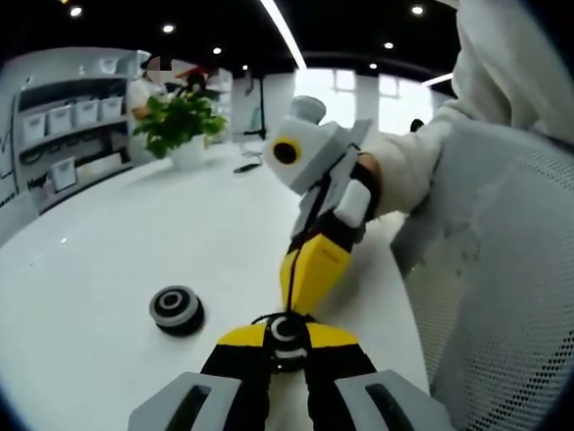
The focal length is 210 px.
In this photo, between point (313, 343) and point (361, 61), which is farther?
point (361, 61)

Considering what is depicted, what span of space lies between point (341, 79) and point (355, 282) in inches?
227.09

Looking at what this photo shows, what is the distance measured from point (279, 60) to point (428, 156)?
5763mm

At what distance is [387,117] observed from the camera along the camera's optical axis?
15.058ft

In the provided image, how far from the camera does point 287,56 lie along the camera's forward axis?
4115mm

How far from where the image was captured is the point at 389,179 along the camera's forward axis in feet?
0.654

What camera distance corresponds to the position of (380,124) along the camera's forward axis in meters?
4.714

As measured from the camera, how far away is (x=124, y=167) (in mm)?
1832

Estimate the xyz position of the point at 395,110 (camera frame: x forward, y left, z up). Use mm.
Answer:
(4441, -2833, 2786)

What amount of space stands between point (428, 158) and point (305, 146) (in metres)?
0.157

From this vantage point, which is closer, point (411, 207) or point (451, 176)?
point (451, 176)

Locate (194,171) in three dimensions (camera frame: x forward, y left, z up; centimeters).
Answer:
(67.5, 32.3, 15.9)

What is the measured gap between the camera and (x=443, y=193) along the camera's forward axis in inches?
7.70

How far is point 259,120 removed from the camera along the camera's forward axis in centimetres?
198.6

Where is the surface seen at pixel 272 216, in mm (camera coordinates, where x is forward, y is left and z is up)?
(319, 22, -1)

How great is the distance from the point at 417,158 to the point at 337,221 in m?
0.156

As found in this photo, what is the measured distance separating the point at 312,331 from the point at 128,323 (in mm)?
157

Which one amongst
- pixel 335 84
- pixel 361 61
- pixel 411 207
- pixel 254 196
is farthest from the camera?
pixel 335 84

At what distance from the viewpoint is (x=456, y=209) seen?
173 millimetres

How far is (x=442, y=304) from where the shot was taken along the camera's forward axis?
0.145m

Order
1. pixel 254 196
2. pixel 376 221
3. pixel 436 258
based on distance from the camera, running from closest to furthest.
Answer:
pixel 436 258
pixel 376 221
pixel 254 196

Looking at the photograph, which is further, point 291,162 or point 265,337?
point 291,162

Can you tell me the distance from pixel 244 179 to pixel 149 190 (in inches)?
10.93
